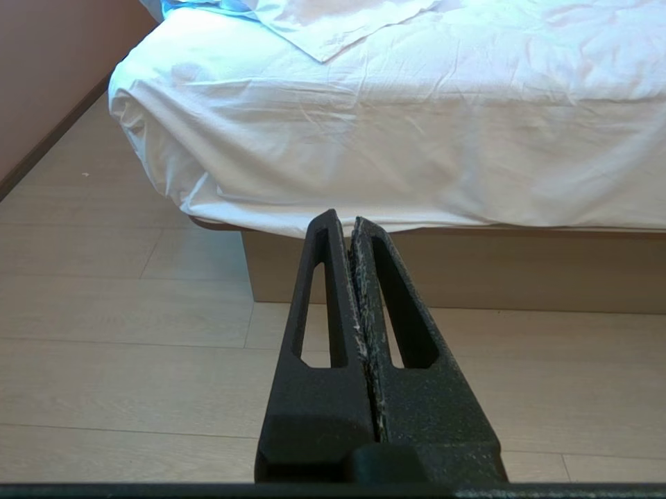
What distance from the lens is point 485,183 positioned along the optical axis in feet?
2.360

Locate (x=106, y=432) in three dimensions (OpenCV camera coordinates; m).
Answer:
(-0.430, 0.348, 0.827)

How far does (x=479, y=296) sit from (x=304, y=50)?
2.108ft

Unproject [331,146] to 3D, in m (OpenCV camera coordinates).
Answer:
(-0.003, -0.161, 0.707)

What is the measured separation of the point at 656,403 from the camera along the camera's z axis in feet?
2.914

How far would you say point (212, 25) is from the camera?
764mm

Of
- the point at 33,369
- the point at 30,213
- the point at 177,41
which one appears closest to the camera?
the point at 177,41

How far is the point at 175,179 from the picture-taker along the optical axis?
2.585 feet

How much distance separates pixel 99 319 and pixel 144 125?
0.524 meters

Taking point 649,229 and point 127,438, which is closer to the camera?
point 649,229

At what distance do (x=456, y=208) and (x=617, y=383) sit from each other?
523mm

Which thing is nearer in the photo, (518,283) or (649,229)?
(649,229)

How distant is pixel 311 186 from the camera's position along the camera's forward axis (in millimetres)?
748

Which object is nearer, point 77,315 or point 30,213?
point 77,315

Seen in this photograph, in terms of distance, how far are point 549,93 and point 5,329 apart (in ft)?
3.903

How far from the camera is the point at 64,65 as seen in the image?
5.433 ft

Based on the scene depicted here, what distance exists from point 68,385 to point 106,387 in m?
0.082

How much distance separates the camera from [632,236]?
0.768 m

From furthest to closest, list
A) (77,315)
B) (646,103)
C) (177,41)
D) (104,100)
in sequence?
(104,100) → (77,315) → (177,41) → (646,103)

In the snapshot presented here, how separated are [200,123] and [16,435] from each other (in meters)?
0.691

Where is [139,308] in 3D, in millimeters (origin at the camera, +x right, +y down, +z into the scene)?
(-458, 139, 1039)

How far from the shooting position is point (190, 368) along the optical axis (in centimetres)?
92.4

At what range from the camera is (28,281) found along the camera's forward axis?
3.620 ft
